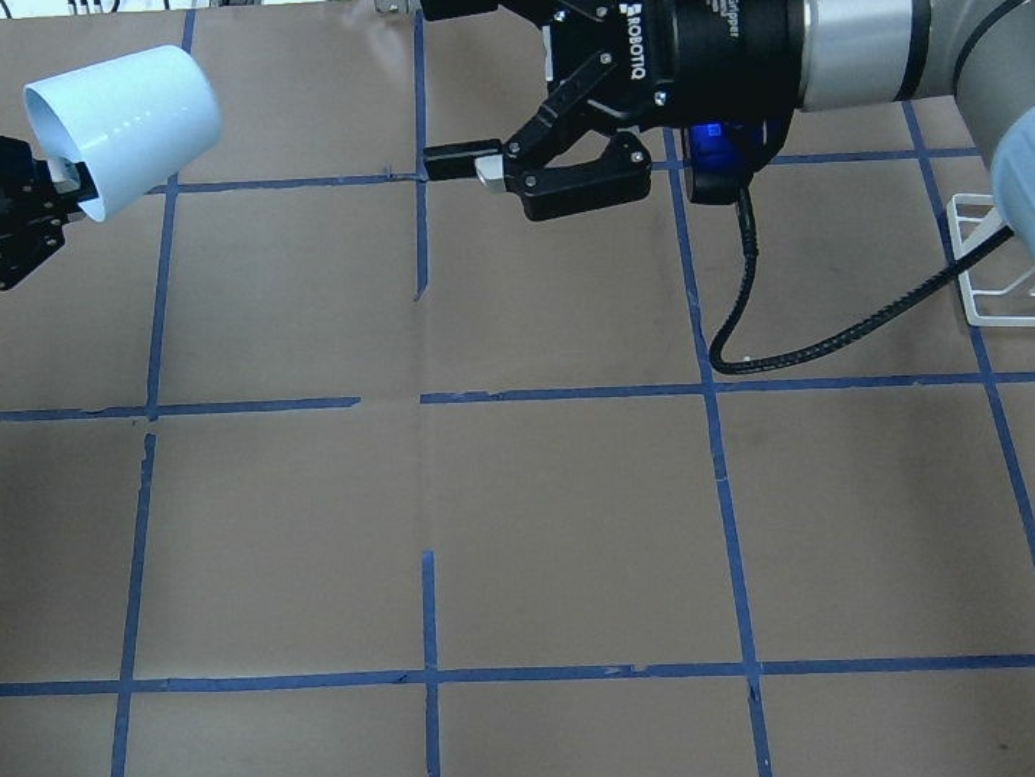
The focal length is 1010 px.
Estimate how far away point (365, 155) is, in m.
0.99
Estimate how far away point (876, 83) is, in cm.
44.2
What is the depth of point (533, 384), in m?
0.88
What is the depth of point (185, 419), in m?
0.89
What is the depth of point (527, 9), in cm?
50.5
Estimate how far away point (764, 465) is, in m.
0.84
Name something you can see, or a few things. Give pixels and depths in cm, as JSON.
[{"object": "white wire cup rack", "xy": [999, 291], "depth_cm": 89.2}]
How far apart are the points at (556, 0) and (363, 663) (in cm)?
51.4
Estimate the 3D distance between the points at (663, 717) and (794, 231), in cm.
46.5
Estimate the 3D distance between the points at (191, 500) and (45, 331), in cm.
22.7
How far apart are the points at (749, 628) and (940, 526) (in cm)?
18.1
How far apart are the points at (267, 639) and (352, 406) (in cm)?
21.3
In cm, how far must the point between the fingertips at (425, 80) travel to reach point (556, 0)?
7.2
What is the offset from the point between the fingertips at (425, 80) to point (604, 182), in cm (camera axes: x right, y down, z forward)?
8.0, 6.0, -4.1
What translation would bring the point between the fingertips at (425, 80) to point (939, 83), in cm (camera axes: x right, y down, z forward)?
22.2, 2.1, -6.0
